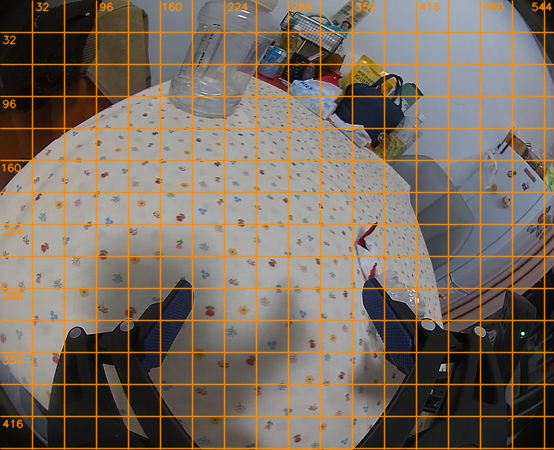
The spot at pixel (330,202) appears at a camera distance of 296 mm.
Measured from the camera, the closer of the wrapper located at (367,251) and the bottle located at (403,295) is the bottle.
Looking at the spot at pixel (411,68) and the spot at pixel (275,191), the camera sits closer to the spot at pixel (275,191).
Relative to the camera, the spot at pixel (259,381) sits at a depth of 119 mm.
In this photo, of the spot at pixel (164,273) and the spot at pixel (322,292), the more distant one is the spot at pixel (322,292).
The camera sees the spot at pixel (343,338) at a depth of 175 mm.
